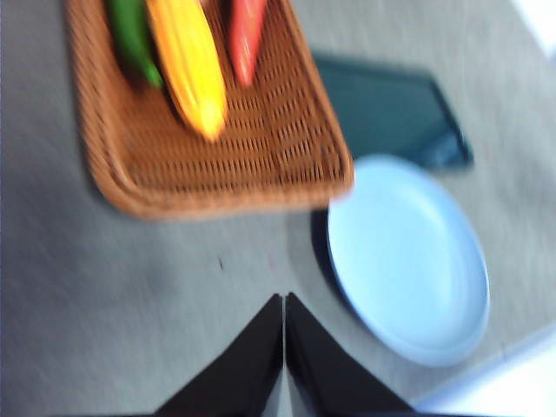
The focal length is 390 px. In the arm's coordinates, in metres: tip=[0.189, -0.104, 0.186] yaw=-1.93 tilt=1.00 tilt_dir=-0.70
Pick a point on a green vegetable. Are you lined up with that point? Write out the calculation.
Green vegetable: pixel (133, 39)
Where the gripper would land, going straight down: (165, 383)
Error right in the picture ≈ -0.073 m
Error up in the picture ≈ 0.237 m
Picture right, in the arm's axes = (cos(yaw), sin(yaw)) = (cos(-1.93), sin(-1.93)) = (-0.352, -0.936)
Picture up, in the arm's axes = (-sin(yaw), cos(yaw)) = (0.936, -0.352)
Move = error right · picture right + error up · picture up = -0.073 · (-0.352, -0.936) + 0.237 · (0.936, -0.352) = (0.248, -0.015) m
New position = tip + move = (0.189, -0.104) + (0.248, -0.015) = (0.437, -0.119) m
Distance to move = √(0.248² + (-0.015)²) = 0.248 m
Lined up (within 0.02 m)? 0.248 ≥ 0.02, so no
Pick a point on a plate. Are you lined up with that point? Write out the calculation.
Plate: pixel (408, 261)
Where the gripper would land, going straight down: (165, 383)
Error right in the picture ≈ 0.229 m
Error up in the picture ≈ 0.129 m
Picture right, in the arm's axes = (cos(yaw), sin(yaw)) = (cos(-1.93), sin(-1.93)) = (-0.352, -0.936)
Picture up, in the arm's axes = (-sin(yaw), cos(yaw)) = (0.936, -0.352)
Move = error right · picture right + error up · picture up = 0.229 · (-0.352, -0.936) + 0.129 · (0.936, -0.352) = (0.040, -0.260) m
New position = tip + move = (0.189, -0.104) + (0.040, -0.260) = (0.229, -0.364) m
Distance to move = √(0.040² + (-0.260)²) = 0.263 m
Lined up (within 0.02 m)? 0.263 ≥ 0.02, so no
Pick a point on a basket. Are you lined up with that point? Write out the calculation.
Basket: pixel (218, 148)
Where the gripper would land, going straight down: (165, 383)
Error right in the picture ≈ 0.012 m
Error up in the picture ≈ 0.183 m
Picture right, in the arm's axes = (cos(yaw), sin(yaw)) = (cos(-1.93), sin(-1.93)) = (-0.352, -0.936)
Picture up, in the arm's axes = (-sin(yaw), cos(yaw)) = (0.936, -0.352)
Move = error right · picture right + error up · picture up = 0.012 · (-0.352, -0.936) + 0.183 · (0.936, -0.352) = (0.167, -0.076) m
New position = tip + move = (0.189, -0.104) + (0.167, -0.076) = (0.356, -0.180) m
Distance to move = √(0.167² + (-0.076)²) = 0.183 m
Lined up (within 0.02 m)? 0.183 ≥ 0.02, so no
